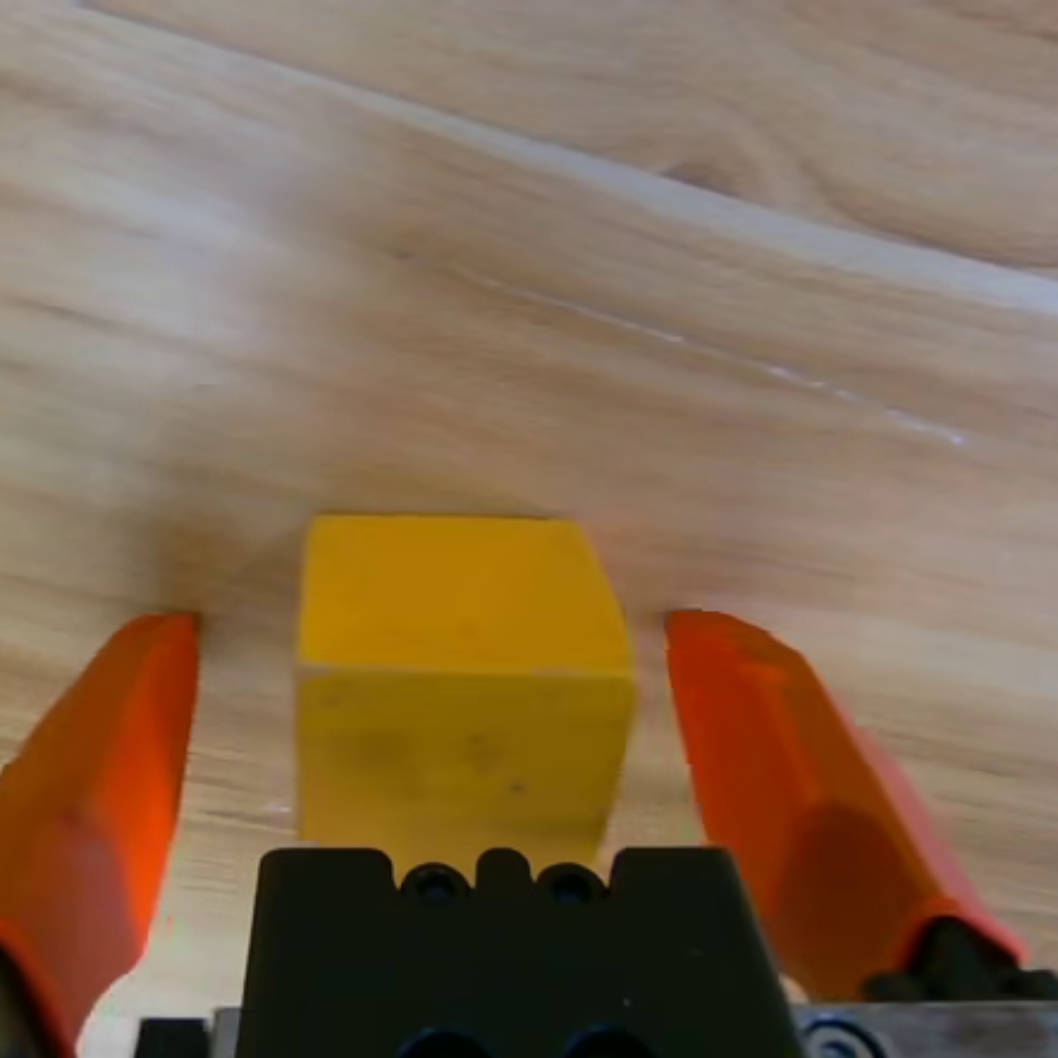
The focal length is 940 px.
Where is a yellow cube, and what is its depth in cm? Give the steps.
Location: (469, 667)
Endpoints: (299, 694), (634, 694)
Apparent size = 634 - 299 = 335 px
True size ≈ 4.0 cm
Depth = focal length · true size / apparent size = 940 · 4.0 / 335 = 11.2 cm
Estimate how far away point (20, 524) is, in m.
0.139
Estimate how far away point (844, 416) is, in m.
0.132
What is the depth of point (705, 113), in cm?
11.0
